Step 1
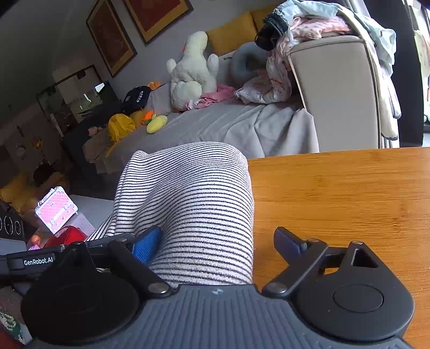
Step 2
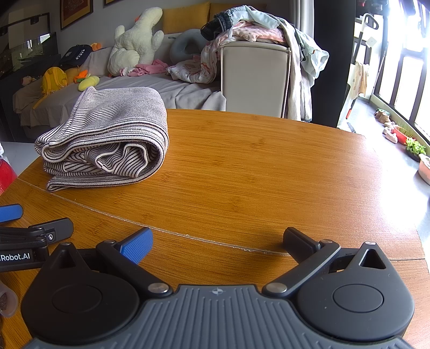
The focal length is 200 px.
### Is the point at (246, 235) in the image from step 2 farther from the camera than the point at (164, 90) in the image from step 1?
No.

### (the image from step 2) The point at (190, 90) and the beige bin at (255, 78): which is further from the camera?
point at (190, 90)

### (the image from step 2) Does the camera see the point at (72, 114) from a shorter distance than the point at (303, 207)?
No.

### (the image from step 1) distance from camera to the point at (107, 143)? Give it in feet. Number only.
6.3

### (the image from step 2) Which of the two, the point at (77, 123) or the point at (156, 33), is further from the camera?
point at (156, 33)

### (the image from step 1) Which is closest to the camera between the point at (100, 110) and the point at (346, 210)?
point at (346, 210)

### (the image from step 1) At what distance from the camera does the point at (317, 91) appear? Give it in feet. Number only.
1.6

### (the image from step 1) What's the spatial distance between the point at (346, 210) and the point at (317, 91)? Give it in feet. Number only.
1.6

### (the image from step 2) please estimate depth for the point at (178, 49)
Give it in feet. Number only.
3.5

